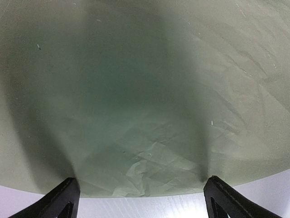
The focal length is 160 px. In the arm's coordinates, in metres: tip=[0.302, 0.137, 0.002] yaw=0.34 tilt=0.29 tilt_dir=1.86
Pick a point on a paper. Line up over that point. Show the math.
Paper: at (145, 90)
Going straight down, the gripper lands at: (144, 180)
Gap right in the image ≈ 0.000 m
Gap up in the image ≈ 0.062 m
Image right, in the arm's axes = (cos(yaw), sin(yaw)) = (cos(0.34), sin(0.34)) = (0.943, 0.333)
Image up, in the arm's axes = (-sin(yaw), cos(yaw)) = (-0.333, 0.943)
Move = gap right * image right + gap up * image up = 0.000 * (0.943, 0.333) + 0.062 * (-0.333, 0.943) = (-0.021, 0.058) m
Goal = tip + move = (0.302, 0.137) + (-0.021, 0.058) = (0.281, 0.195) m
Distance to move = sqrt((-0.021)^2 + 0.058^2) = 0.062 m
Lined up before moving (within 0.02 m)? 0.062 >= 0.02, so no
